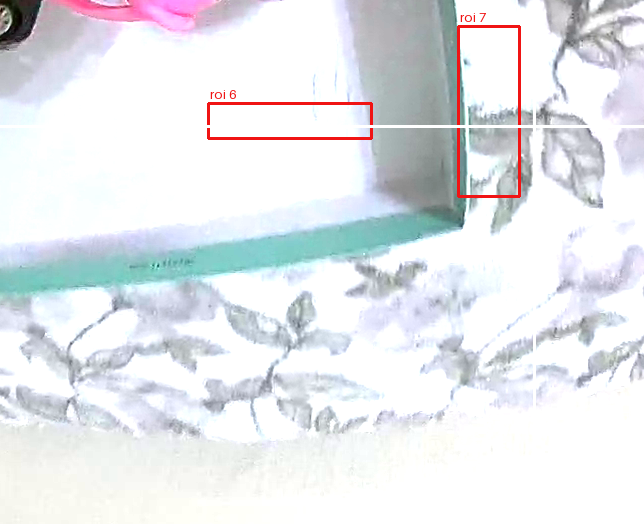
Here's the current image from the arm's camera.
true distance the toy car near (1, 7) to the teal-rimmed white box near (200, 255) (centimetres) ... 11.9
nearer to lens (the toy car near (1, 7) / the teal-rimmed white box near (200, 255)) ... toy car
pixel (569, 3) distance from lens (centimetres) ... 19.2
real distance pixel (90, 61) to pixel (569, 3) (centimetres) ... 17.1
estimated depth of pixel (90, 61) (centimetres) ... 19.3
